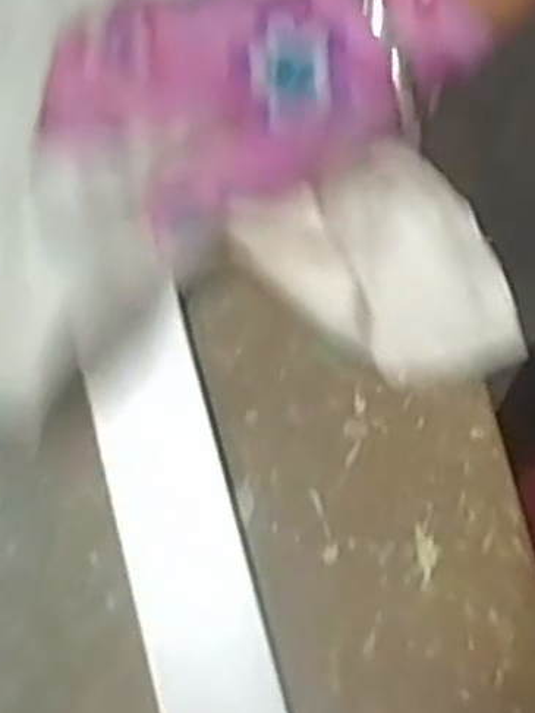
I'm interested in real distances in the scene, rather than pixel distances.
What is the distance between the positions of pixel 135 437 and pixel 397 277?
0.387ft

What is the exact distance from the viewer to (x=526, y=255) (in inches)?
60.08

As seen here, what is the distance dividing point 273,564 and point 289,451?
0.135 ft

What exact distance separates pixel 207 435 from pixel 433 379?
0.088 m

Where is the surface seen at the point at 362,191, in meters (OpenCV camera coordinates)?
(0.037, -0.064, 0.381)

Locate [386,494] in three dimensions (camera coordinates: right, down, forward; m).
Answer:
(0.044, 0.050, 0.373)

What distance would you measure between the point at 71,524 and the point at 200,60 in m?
0.172

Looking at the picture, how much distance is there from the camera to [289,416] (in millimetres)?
380

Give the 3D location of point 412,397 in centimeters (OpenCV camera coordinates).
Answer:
(5.5, 1.5, 38.0)

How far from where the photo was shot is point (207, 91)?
1.132 feet

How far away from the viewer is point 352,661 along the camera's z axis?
357 mm

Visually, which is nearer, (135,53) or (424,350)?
(135,53)

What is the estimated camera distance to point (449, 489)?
1.221 ft

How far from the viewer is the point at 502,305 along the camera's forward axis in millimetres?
370

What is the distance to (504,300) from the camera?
370mm

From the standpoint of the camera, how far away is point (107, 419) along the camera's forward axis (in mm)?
364

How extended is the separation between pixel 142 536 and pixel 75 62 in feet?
0.551

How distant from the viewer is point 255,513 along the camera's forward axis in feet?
1.210

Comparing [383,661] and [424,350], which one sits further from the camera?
[424,350]

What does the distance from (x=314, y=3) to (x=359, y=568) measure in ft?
0.659
